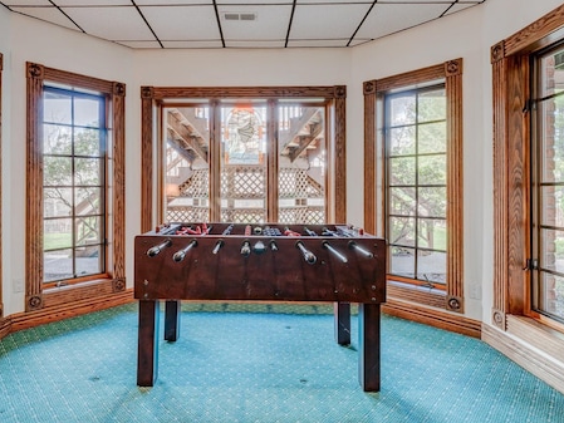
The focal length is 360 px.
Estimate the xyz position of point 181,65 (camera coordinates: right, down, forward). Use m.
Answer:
(-1.00, -1.45, 3.38)

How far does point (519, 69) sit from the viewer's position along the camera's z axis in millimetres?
2536

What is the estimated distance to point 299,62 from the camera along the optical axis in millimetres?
3462

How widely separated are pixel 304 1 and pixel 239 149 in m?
1.56

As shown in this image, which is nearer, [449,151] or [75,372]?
[75,372]

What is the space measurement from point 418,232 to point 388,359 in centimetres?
121

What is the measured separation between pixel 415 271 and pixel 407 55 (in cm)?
189

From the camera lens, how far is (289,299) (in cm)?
199

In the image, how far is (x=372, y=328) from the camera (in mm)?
2062

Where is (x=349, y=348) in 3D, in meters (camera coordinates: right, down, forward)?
(0.46, 0.96, 2.60)

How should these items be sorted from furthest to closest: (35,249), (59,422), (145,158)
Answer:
(145,158) > (35,249) > (59,422)

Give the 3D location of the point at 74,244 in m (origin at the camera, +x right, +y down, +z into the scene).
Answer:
(-1.87, 0.29, 3.05)

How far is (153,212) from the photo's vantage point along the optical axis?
3.44 meters

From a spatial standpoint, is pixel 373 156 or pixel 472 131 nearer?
pixel 472 131

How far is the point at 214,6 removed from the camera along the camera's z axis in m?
2.57

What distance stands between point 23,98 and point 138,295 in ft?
6.53

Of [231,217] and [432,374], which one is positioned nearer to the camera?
[432,374]

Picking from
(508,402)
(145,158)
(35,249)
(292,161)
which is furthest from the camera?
(292,161)

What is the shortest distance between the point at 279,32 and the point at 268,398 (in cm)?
280

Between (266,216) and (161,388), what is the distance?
1963 millimetres

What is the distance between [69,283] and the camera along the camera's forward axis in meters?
3.02

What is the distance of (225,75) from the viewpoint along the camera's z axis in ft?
11.2

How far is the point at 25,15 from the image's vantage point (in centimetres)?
257
